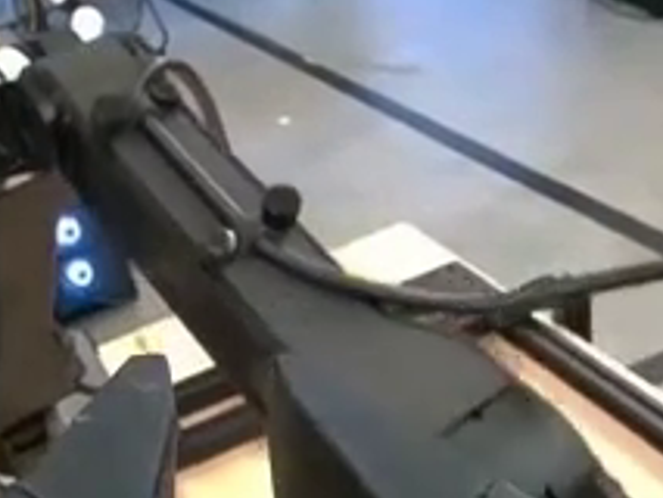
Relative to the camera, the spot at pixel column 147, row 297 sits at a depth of 247 cm.
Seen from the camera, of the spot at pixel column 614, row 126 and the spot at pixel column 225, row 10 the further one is the spot at pixel column 225, row 10.
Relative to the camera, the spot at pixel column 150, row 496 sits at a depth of 7 cm.
